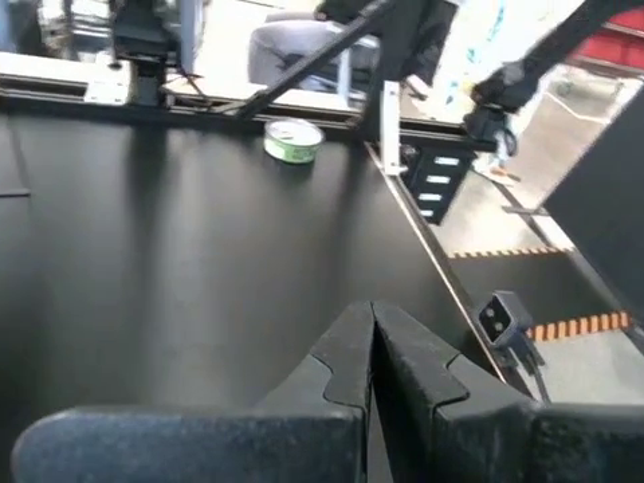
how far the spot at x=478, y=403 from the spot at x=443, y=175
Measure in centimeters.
82.5 centimeters
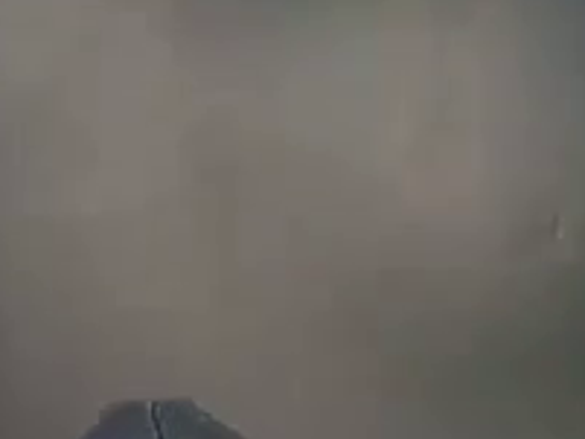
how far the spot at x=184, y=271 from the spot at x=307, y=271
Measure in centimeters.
3.3 centimeters
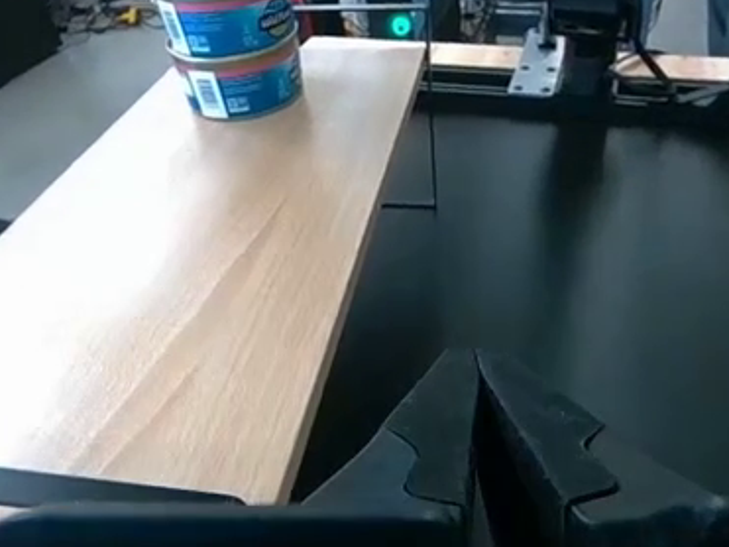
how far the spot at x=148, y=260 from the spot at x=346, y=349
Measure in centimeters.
18.1 centimeters
